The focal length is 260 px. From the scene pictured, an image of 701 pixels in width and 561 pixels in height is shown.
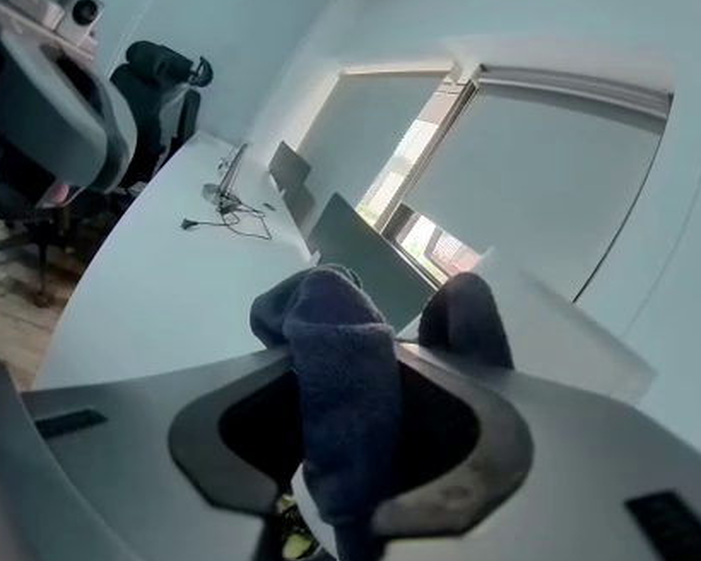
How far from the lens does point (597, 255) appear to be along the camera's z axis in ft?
1.481

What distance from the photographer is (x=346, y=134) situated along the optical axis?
1355 millimetres

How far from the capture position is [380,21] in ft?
3.659

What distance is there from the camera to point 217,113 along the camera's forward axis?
158.5 centimetres

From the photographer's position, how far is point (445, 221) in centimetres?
80.3

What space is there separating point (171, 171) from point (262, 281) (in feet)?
2.045

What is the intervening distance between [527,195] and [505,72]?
523mm

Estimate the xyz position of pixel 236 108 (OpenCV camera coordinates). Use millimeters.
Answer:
(-901, -1270, 1608)

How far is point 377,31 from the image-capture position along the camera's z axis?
1109 millimetres

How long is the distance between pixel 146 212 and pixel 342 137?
117.0 centimetres

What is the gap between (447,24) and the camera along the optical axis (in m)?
0.695

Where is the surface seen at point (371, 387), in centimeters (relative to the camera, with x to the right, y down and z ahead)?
(0.7, 3.5, 8.4)

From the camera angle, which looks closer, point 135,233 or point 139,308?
point 139,308

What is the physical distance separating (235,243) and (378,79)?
130.4 cm

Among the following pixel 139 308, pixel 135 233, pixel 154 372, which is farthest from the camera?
pixel 135 233

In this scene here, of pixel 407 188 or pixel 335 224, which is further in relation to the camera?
pixel 407 188

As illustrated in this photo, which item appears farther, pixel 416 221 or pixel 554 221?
pixel 416 221

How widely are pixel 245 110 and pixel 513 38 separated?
1.855 m

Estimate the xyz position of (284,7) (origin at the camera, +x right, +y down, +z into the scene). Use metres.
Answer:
(-0.529, -1.953, 1.214)

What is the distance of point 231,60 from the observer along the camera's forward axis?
1.368 metres

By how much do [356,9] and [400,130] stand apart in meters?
1.490

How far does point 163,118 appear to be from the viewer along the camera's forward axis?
3.660ft

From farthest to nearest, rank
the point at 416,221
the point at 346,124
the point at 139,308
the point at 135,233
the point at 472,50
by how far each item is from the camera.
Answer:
the point at 346,124 > the point at 416,221 > the point at 472,50 > the point at 135,233 > the point at 139,308
